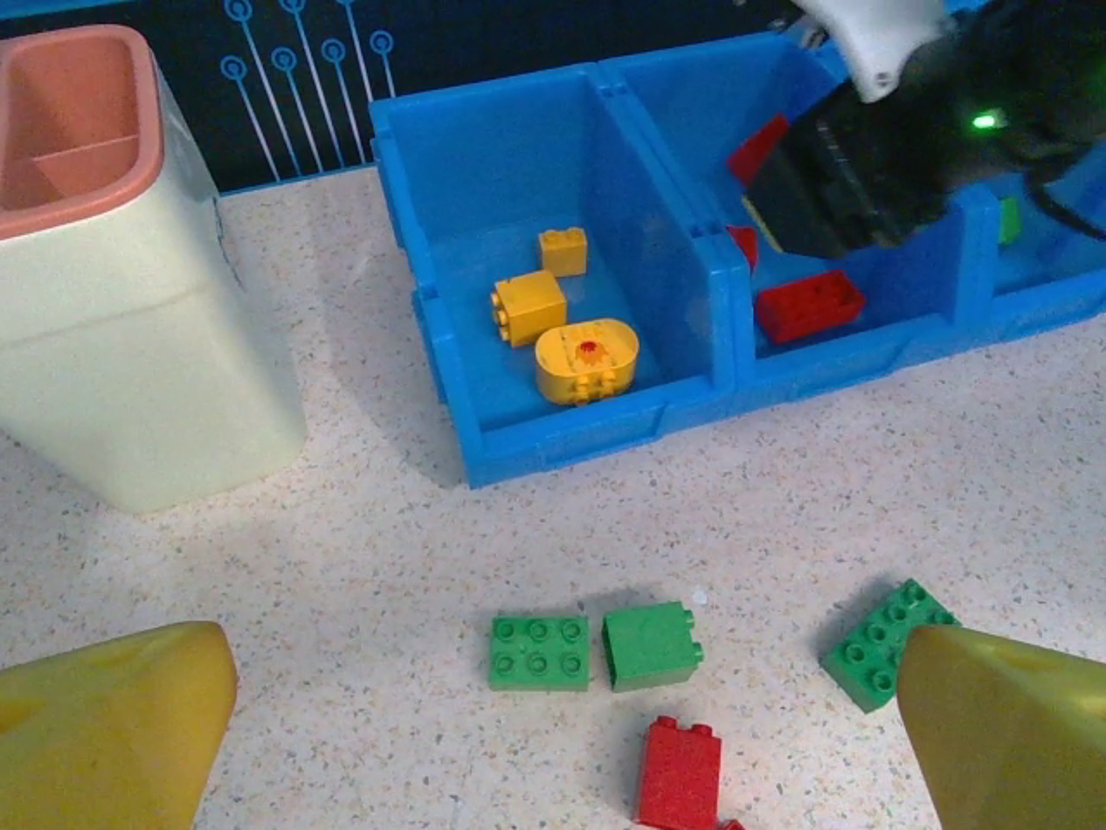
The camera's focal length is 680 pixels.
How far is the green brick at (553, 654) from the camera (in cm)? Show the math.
Real span ≈ 4.7 cm
Endpoints: (491, 654), (588, 654)
Apparent span = 588 − 491 = 97 px
Distance = focal length × real span ÷ apparent span = 680 × 4.7 ÷ 97 = 32.9 cm
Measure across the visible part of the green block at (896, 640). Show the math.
Real span ≈ 6.6 cm
Endpoints: (845, 689), (937, 602)
Apparent span = √((937 − 845)² + (689 − 602)²) = 127 px
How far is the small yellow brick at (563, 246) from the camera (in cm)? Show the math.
Real span ≈ 3.2 cm
Endpoints: (562, 230), (566, 276)
Apparent span = √((566 − 562)² + (276 − 230)²) = 46 px
Distance = focal length × real span ÷ apparent span = 680 × 3.2 ÷ 46 = 47.3 cm
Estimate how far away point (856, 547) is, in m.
0.37
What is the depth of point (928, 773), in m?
0.09
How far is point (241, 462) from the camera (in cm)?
37.9
